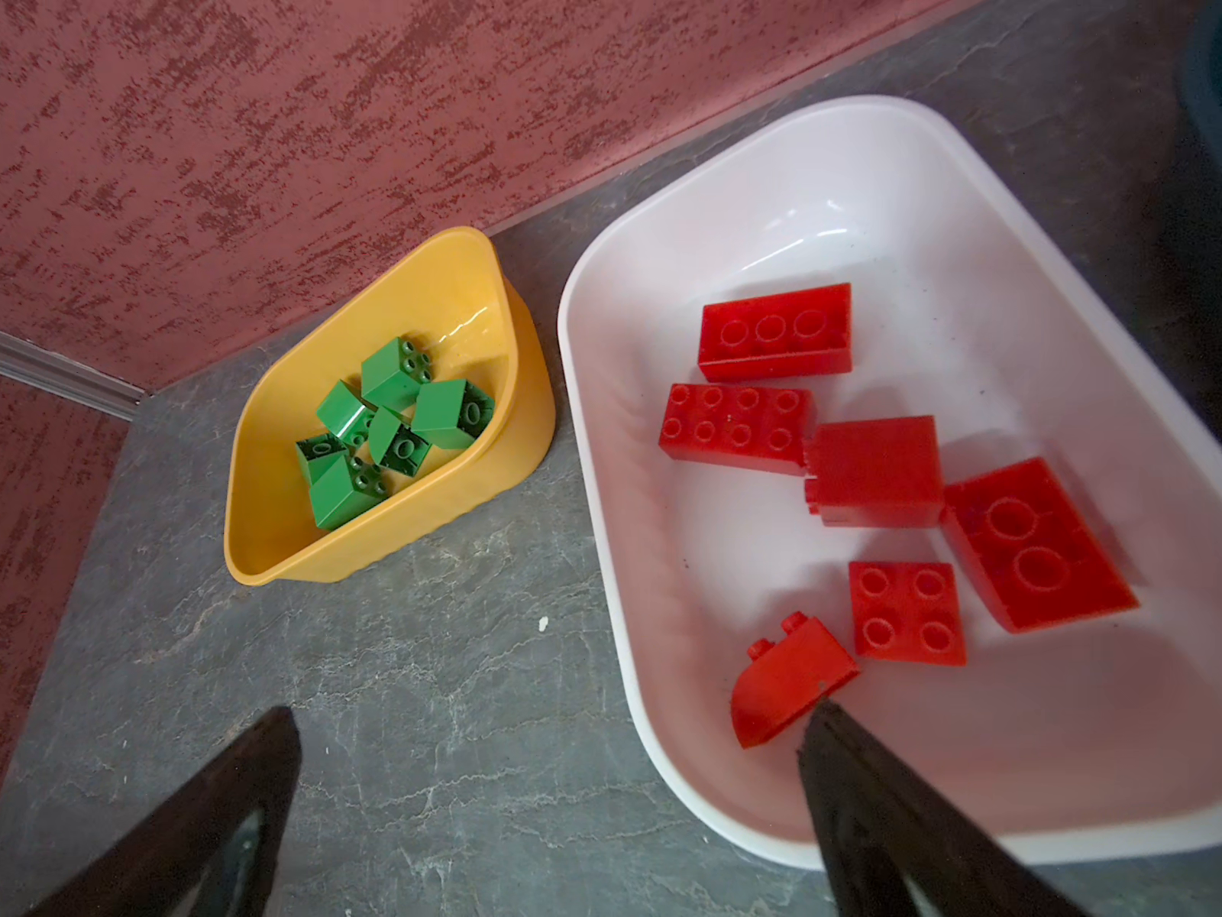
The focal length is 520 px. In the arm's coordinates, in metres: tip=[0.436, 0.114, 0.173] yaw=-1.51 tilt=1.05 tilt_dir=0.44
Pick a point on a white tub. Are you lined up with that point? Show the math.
White tub: at (1104, 733)
Going straight down, the gripper lands at: (723, 732)
Offset right in the picture ~ 0.107 m
Offset up in the picture ~ -0.002 m
Picture right, in the arm's axes = (cos(yaw), sin(yaw)) = (cos(-1.51), sin(-1.51)) = (0.061, -0.998)
Picture up, in the arm's axes = (-sin(yaw), cos(yaw)) = (0.998, 0.061)
Move = offset right * picture right + offset up * picture up = 0.107 * (0.061, -0.998) + (-0.002) * (0.998, 0.061) = (0.005, -0.107) m
New position = tip + move = (0.436, 0.114) + (0.005, -0.107) = (0.441, 0.007) m
Distance to move = sqrt(0.005**2 + (-0.107)**2) = 0.107 m
Lined up (within 0.02 m)? 0.107 >= 0.02, so no
